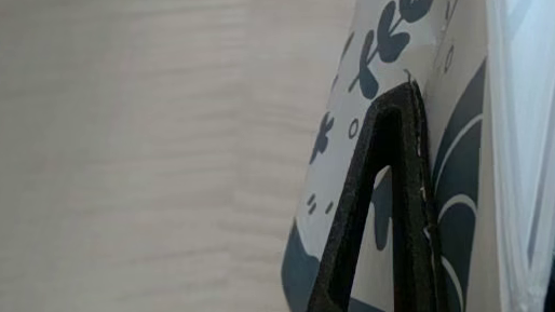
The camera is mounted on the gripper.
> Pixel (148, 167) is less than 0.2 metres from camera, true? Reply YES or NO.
NO.
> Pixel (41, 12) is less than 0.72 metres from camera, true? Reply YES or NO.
YES.
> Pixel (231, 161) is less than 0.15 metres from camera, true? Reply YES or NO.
NO.
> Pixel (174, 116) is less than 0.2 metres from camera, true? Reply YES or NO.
NO.
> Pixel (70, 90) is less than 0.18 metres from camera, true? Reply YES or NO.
NO.
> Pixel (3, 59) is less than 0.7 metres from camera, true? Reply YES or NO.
YES.
